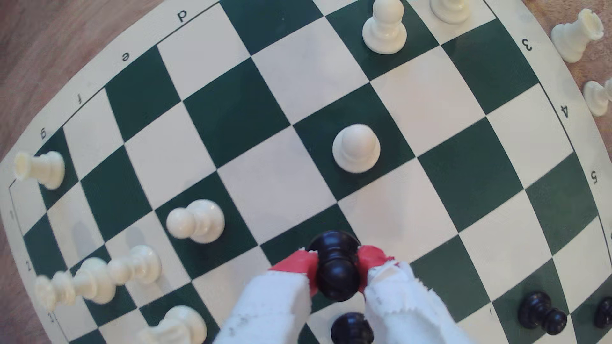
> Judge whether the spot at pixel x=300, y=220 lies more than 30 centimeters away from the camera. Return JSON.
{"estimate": false}
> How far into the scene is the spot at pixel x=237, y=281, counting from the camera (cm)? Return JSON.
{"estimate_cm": 16.2}
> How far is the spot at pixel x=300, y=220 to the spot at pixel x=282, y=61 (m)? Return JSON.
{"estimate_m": 0.068}
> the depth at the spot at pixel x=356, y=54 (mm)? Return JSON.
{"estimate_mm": 161}
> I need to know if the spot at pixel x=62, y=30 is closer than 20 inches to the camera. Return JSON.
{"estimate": true}
